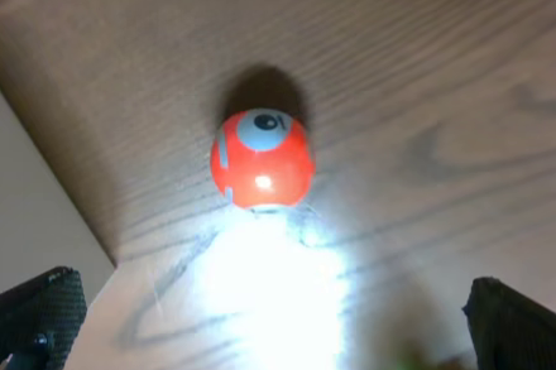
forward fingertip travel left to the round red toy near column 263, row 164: 4.5 inches
